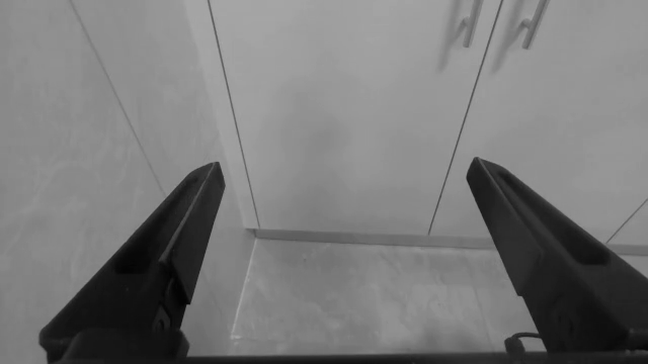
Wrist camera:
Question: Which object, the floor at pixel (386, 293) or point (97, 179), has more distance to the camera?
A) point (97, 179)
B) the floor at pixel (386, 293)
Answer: B) the floor at pixel (386, 293)

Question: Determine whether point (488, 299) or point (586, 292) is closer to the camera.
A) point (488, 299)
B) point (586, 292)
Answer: B) point (586, 292)

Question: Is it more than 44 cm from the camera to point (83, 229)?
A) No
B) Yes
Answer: A) No

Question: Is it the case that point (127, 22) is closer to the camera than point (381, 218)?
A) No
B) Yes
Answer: B) Yes

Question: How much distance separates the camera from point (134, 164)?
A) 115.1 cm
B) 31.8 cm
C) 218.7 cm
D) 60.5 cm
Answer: B) 31.8 cm

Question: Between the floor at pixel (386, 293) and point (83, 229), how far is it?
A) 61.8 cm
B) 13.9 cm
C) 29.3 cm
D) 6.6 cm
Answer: A) 61.8 cm

